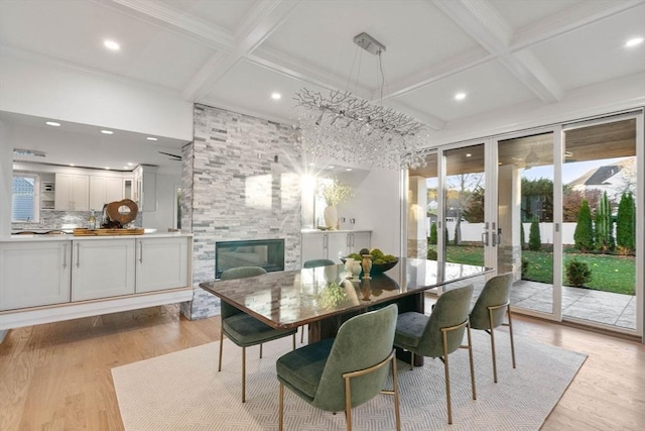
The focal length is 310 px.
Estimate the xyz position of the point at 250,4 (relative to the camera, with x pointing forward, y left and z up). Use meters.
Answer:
(2.17, 0.51, 1.48)

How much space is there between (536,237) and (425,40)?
117 inches

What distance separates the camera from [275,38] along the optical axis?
2.57 m

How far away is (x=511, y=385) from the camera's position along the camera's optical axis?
2.33m

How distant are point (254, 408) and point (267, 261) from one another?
8.34ft

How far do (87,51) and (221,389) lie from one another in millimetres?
3116

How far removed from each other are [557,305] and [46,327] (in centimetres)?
603

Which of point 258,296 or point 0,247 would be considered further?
point 0,247

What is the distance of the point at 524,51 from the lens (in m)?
2.72

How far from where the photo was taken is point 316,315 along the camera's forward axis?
1538mm

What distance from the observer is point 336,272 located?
109 inches

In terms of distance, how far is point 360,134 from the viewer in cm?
280

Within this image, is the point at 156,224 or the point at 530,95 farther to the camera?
the point at 156,224

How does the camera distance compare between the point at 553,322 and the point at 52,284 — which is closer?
the point at 52,284

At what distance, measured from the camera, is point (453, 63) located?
114 inches

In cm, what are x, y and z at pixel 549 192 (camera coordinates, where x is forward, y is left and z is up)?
(390, -288, 29)

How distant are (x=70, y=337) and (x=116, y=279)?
0.73m

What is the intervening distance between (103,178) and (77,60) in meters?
5.34

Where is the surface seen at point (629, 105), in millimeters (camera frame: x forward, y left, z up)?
(3227, -3215, 1151)

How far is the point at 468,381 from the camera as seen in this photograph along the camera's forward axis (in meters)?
2.39

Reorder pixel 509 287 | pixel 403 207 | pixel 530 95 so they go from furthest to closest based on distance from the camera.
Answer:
pixel 403 207 > pixel 530 95 > pixel 509 287

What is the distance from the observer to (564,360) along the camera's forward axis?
2.73 metres

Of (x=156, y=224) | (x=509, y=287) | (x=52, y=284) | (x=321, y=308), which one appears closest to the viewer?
(x=321, y=308)
